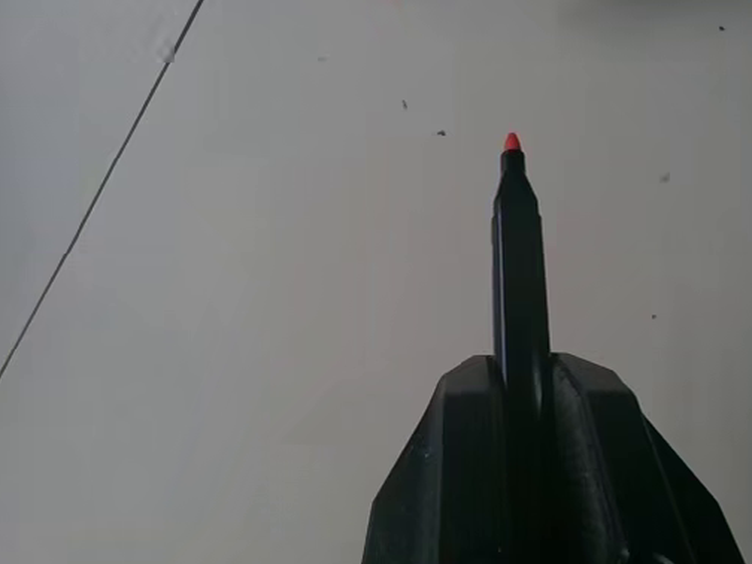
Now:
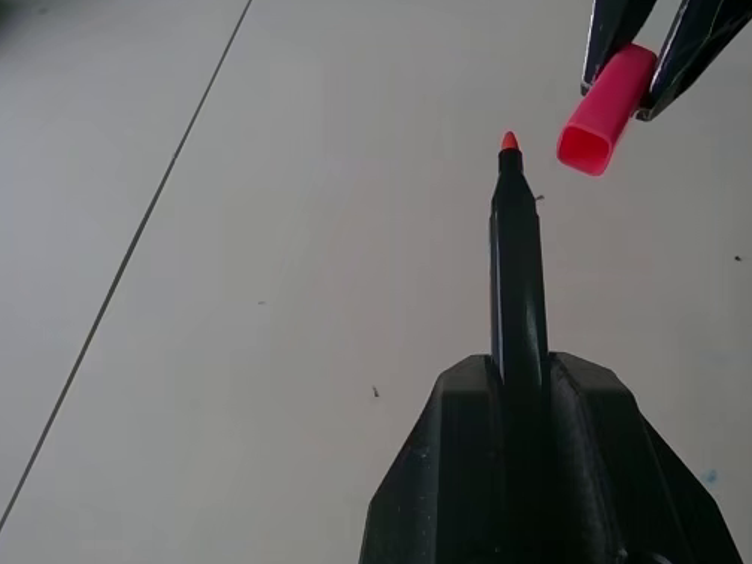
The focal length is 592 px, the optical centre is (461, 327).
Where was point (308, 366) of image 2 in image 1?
[344, 109]
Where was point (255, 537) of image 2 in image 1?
[297, 217]
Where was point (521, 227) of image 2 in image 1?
on the gripper
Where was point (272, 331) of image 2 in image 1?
[317, 84]
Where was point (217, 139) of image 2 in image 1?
out of view
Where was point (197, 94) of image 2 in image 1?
out of view
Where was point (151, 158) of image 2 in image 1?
out of view
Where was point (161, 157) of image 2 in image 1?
out of view
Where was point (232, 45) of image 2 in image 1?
out of view
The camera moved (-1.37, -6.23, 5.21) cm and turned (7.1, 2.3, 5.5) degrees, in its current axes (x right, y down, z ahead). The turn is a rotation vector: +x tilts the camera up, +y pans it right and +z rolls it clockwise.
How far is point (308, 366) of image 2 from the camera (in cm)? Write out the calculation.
Same point in image 1: (344, 109)
Lens distortion: small
Corrected for the turn = (344, 109) rotated by (-7.1, -2.3, -5.5) degrees = (307, 200)
Shift in y = 200 - 366 = -166 px
Pixels from centre = 200 - 327 = -127 px
Depth = (focal length × move down - pixels from centre × move ahead) / shift = (592 × (-6.23) - (-127) × 5.21) / (-166) = (-3688.16 - (-661.67)) / (-166) = -3026.49 / (-166) = 18.2 cm
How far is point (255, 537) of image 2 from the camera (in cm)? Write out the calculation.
Same point in image 1: (297, 217)
Lens distortion: small
Corrected for the turn = (297, 217) rotated by (-7.1, -2.3, -5.5) degrees = (267, 308)
Shift in y = 308 - 537 = -229 px
Pixels from centre = 308 - 327 = -19 px
Depth = (focal length × move down - pixels from centre × move ahead) / shift = (592 × (-6.23) - (-19) × 5.21) / (-229) = (-3688.16 - (-98.99)) / (-229) = -3589.17 / (-229) = 15.7 cm
